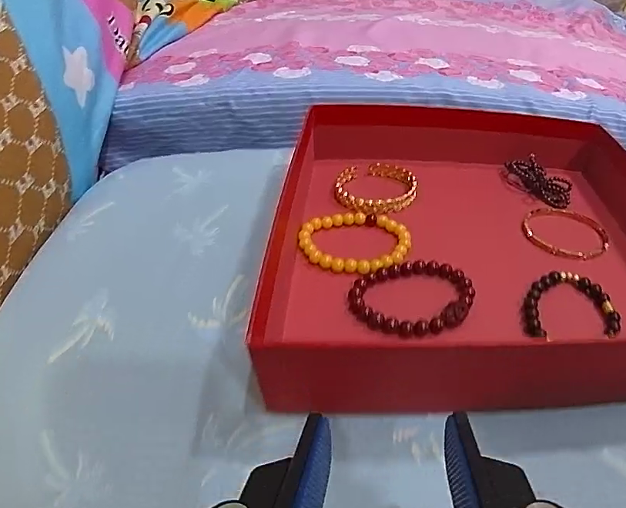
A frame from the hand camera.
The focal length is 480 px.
**Question:** Quick one: depth of pixel (102, 48)?
**Answer:** 427 millimeters

**Question:** Measure how far the gold cuff at (378, 187) and the light blue cloth at (116, 379) are from each other.
**Answer:** 222 millimeters

**Question:** Can you tell me whether the red tray at (486, 368) or the gold cuff at (378, 187) is closer to the camera?
**Answer:** the red tray

**Question:** Tell me the distance between the camera and the light blue cloth at (116, 379).
**Answer:** 220 millimeters

**Question:** Let me check the distance from the red tray at (486, 368) to pixel (450, 163).
**Answer:** 236 millimeters

**Question:** Between pixel (571, 32) and pixel (66, 217), what's the distance?
**Answer:** 873 millimeters

**Question:** How far back from the lens is pixel (571, 32)?
**Answer:** 734 millimeters

